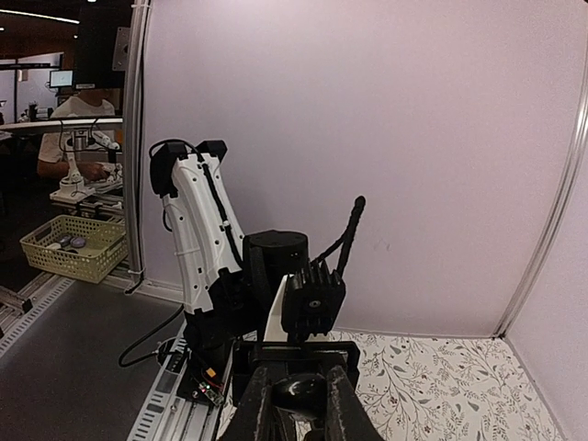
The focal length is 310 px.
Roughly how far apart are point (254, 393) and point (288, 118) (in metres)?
0.571

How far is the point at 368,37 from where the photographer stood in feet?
1.708

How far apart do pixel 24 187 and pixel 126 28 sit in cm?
348.8

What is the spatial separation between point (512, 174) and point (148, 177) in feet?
2.705

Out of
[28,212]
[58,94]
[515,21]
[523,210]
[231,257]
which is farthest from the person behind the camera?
[58,94]

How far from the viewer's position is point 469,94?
544mm

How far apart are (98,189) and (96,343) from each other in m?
0.876

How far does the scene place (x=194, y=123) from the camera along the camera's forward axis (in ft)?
1.976

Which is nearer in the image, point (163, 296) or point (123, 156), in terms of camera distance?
point (123, 156)

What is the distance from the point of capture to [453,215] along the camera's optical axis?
0.645 meters

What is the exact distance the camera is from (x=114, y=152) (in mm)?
715

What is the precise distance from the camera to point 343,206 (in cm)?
65.3

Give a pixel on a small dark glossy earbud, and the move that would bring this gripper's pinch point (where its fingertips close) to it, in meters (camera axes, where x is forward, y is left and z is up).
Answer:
[300,390], offset (-0.019, 0.000, 0.007)

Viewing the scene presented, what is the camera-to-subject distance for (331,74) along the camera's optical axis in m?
0.554

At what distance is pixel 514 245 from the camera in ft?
2.172

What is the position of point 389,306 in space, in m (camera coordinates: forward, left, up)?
(0.741, -0.235, -0.220)

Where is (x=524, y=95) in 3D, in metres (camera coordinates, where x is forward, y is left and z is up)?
(0.528, -0.506, 0.272)

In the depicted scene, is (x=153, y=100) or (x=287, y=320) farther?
(x=153, y=100)
